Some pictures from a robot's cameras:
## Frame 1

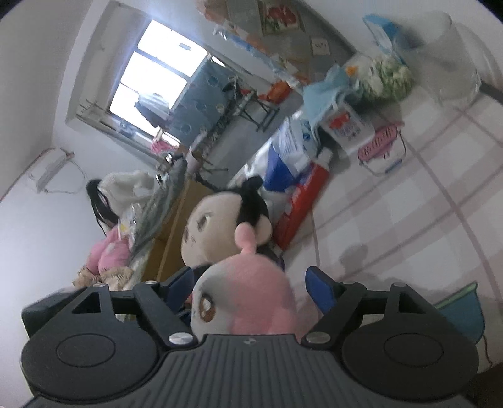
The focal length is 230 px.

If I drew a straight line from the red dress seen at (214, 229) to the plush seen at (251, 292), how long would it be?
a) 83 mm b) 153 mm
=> b) 153 mm
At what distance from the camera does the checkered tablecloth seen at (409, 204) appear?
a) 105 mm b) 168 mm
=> b) 168 mm
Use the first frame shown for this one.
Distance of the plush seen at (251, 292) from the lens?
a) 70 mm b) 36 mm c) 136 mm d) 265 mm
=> c) 136 mm
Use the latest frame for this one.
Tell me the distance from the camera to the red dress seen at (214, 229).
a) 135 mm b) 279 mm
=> b) 279 mm
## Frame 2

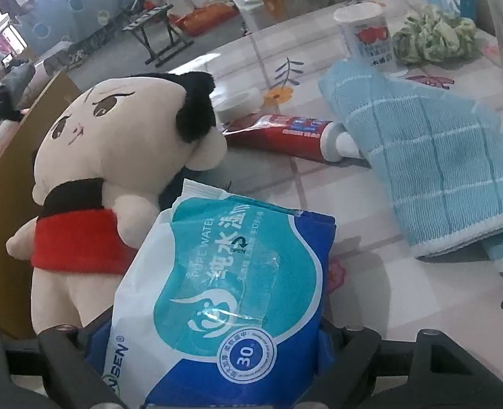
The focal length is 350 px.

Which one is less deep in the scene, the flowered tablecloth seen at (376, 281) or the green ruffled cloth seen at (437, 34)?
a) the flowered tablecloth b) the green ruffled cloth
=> a) the flowered tablecloth
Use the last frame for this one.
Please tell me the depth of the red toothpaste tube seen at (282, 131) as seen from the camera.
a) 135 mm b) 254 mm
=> b) 254 mm
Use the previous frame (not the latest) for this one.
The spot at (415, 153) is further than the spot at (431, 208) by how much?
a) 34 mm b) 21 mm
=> a) 34 mm
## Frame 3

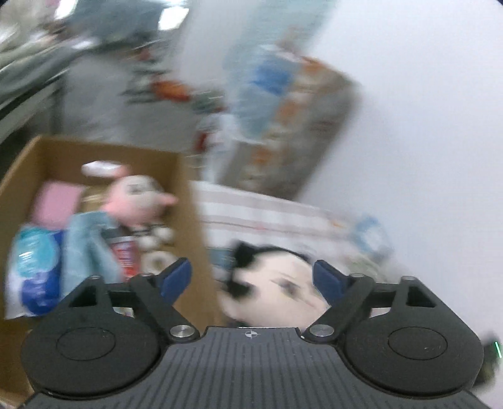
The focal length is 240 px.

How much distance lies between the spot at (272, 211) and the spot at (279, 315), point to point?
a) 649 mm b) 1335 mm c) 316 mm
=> c) 316 mm
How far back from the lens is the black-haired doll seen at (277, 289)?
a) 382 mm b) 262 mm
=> b) 262 mm
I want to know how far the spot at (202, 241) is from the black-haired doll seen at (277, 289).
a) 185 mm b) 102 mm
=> b) 102 mm
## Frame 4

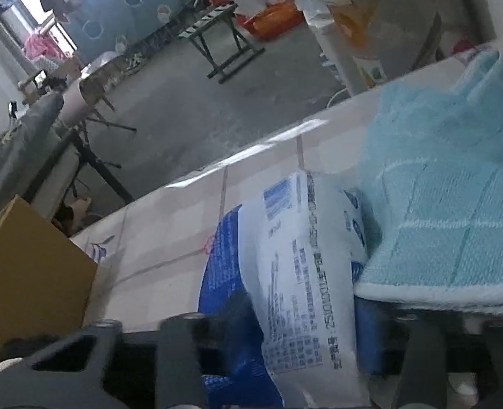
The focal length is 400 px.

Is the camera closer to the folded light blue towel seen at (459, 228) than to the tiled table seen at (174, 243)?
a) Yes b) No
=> a) Yes
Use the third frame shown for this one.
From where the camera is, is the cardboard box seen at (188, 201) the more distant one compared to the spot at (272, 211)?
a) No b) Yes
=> a) No
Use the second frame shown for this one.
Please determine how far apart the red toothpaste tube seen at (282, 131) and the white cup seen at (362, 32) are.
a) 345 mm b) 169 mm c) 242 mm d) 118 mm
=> d) 118 mm
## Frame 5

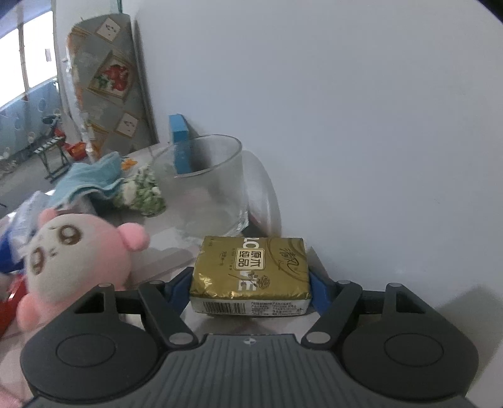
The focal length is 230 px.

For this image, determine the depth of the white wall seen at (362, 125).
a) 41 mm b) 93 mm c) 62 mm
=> b) 93 mm
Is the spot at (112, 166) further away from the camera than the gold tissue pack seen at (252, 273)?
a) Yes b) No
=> a) Yes
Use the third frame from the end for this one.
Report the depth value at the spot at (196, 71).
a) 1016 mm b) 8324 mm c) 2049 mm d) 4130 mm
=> c) 2049 mm
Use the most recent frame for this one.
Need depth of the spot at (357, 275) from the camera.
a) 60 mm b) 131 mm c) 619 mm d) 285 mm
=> b) 131 mm
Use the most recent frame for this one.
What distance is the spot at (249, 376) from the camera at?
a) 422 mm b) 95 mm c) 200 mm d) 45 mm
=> d) 45 mm
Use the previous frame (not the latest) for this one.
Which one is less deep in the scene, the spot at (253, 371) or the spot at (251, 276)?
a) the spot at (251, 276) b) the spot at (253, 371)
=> b) the spot at (253, 371)
